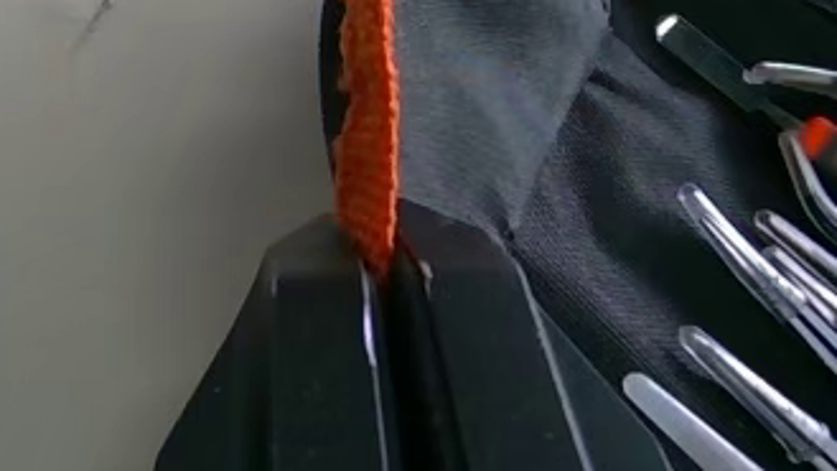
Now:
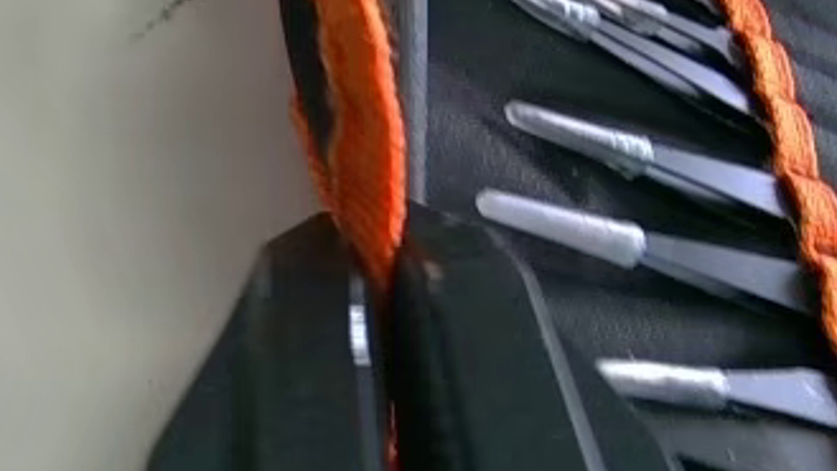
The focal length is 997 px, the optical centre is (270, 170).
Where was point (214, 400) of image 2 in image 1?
on the gripper
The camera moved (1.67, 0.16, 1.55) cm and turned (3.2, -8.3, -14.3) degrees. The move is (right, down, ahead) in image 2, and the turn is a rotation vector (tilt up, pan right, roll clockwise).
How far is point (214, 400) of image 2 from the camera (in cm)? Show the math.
Match in image 1: it moves with the camera, so can't triangulate
Estimated depth ~ 7.1 cm
